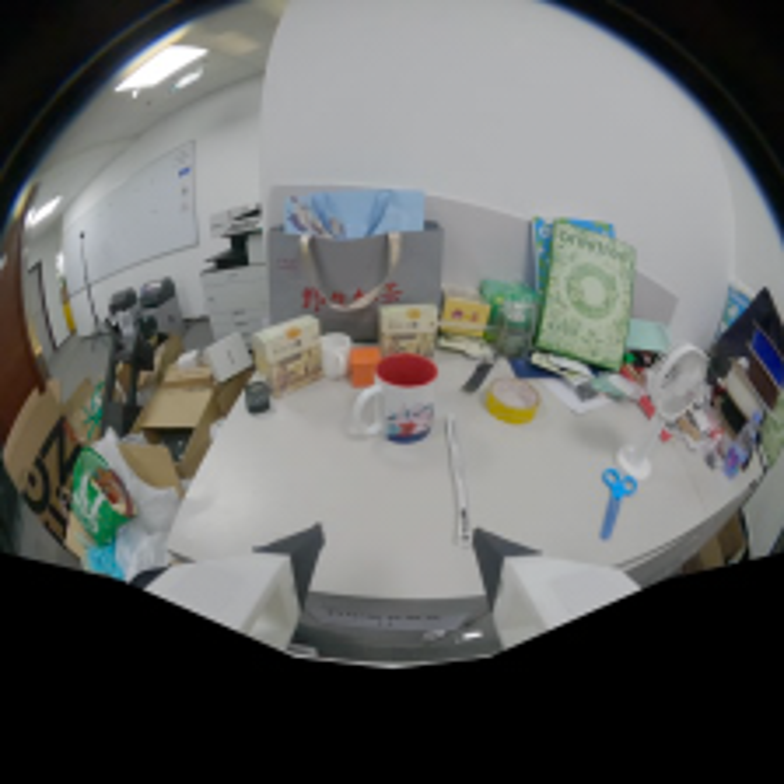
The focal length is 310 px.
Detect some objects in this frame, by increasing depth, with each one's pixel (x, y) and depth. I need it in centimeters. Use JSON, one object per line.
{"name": "white pen", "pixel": [463, 533], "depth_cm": 29.1}
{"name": "blue scissors", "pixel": [621, 488], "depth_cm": 31.7}
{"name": "white mug", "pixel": [407, 383], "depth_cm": 43.7}
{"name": "beige box", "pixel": [288, 355], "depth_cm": 45.7}
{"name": "yellow tape roll", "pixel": [512, 400], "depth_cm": 47.6}
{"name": "orange box", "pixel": [362, 358], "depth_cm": 49.5}
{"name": "white mug", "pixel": [337, 348], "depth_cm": 50.2}
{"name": "gray gift bag", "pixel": [344, 285], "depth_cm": 50.5}
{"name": "green book", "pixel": [589, 295], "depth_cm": 50.7}
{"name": "beige box", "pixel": [404, 327], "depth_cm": 51.0}
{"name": "cardboard box", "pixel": [176, 418], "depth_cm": 124.6}

